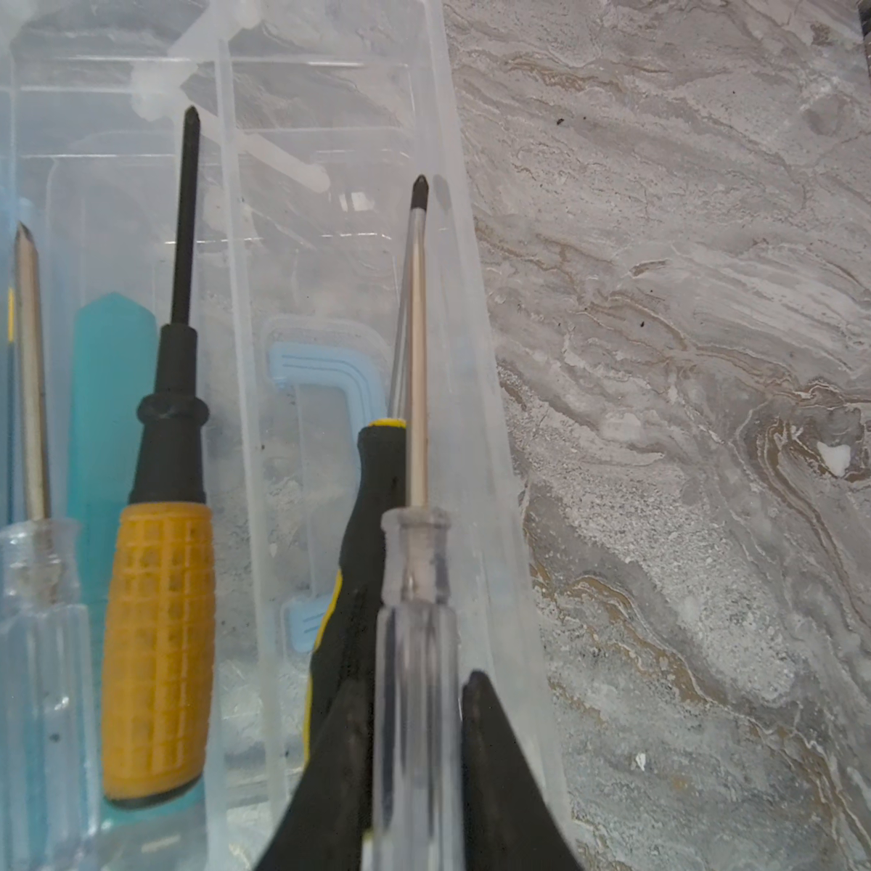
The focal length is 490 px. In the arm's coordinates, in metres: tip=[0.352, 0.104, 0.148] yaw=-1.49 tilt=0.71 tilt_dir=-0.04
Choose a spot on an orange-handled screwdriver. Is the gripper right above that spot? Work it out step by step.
Orange-handled screwdriver: at (159, 624)
Going straight down, the gripper lands at: (398, 706)
Offset right in the image: about -0.049 m
Offset up in the image: about 0.014 m
Image right, in the arm's axes = (cos(yaw), sin(yaw)) = (cos(-1.49), sin(-1.49)) = (0.081, -0.997)
Image up, in the arm's axes = (-sin(yaw), cos(yaw)) = (0.997, 0.081)
Move = offset right * image right + offset up * image up = -0.049 * (0.081, -0.997) + 0.014 * (0.997, 0.081) = (0.010, 0.050) m
Target = tip + move = (0.352, 0.104) + (0.010, 0.050) = (0.362, 0.154) m
Length of the move = sqrt(0.010^2 + 0.050^2) = 0.051 m
Lined up (within 0.02 m)? 0.051 >= 0.02, so no
